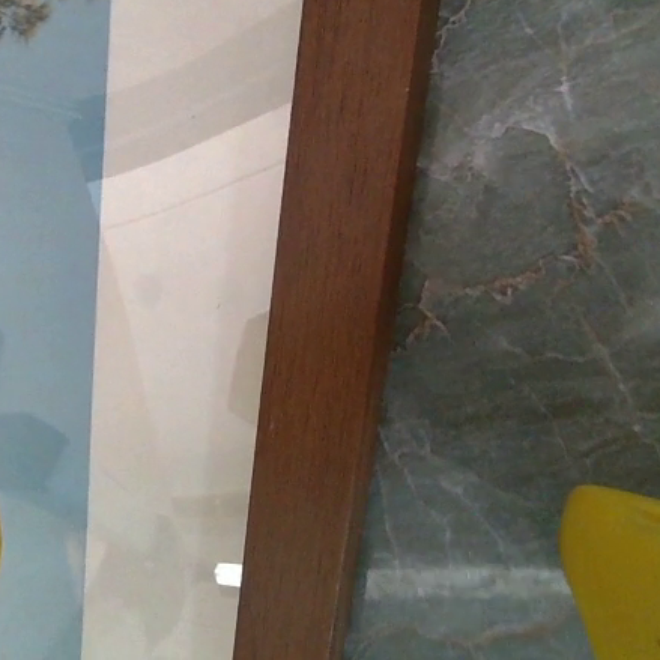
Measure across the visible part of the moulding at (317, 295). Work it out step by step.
Real size ≈ 2.5 cm
Edges: (273, 289), (395, 306)
Apparent size = sqrt((395 - 273)^2 + (306 - 289)^2) = 123 px
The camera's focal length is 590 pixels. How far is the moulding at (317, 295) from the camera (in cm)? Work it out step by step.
Depth = focal length * real size / apparent size = 590 * 2.5 / 123 = 12.0 cm
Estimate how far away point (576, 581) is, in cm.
9.0
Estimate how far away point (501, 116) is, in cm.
10.7
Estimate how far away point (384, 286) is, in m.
0.113
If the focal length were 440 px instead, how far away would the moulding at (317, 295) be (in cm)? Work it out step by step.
Depth = focal length * real size / apparent size = 440 * 2.5 / 123 = 8.9 cm
